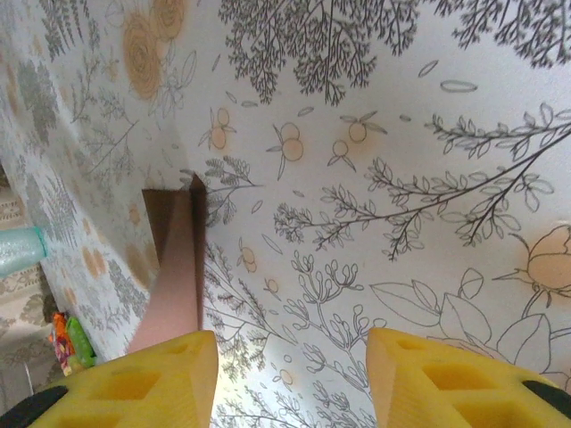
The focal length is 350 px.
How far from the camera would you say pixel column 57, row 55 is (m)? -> ~0.286 metres.
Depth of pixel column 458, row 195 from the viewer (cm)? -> ~9.9 centimetres.
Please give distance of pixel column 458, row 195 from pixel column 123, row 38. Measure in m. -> ~0.204 metres.
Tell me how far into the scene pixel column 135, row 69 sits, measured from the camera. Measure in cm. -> ~20.4 centimetres.
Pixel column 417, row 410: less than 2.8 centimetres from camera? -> No.
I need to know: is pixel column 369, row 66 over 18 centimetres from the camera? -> No.
